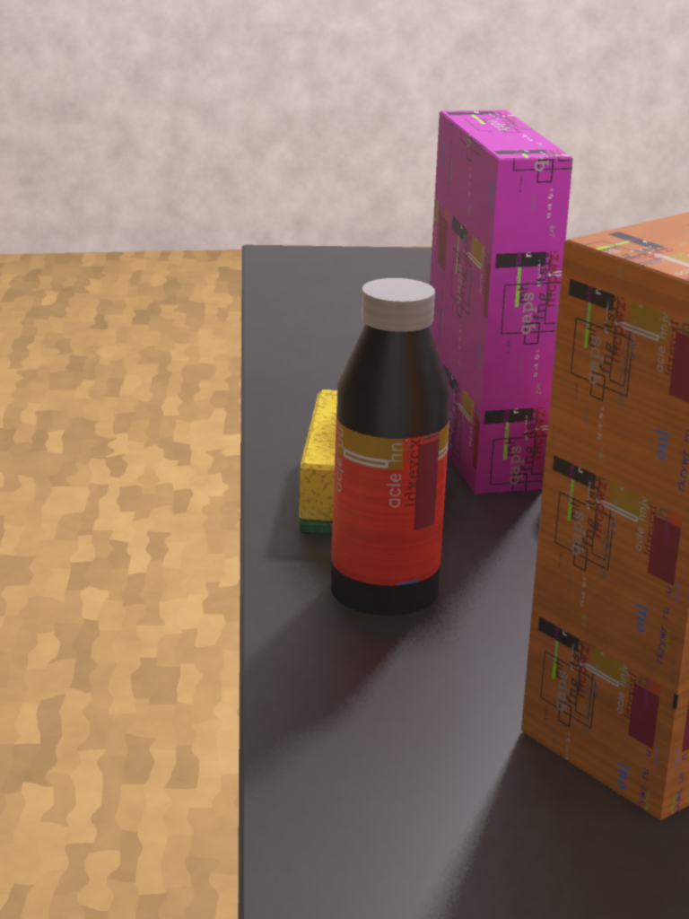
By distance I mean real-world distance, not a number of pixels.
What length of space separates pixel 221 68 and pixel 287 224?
35.5cm

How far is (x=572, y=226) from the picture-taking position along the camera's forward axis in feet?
11.991

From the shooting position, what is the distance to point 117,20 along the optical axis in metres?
3.315

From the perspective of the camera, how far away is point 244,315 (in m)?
1.083

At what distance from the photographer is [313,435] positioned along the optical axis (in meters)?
0.820

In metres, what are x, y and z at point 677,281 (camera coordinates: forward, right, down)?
(0.538, 0.106, -0.057)

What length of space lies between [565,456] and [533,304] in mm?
227

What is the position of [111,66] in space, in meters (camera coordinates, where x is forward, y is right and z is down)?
(3.351, -0.462, -0.779)

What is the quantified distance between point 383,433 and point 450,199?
20.1cm

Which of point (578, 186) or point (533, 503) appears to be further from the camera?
point (578, 186)

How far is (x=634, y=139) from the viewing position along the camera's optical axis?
359.7 centimetres

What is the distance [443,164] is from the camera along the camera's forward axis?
0.864 m

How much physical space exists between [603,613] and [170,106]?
9.637ft

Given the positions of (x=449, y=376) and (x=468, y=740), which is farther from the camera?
(x=449, y=376)

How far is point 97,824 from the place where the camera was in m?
1.736

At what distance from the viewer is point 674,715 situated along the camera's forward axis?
586mm

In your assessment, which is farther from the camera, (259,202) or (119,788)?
(259,202)
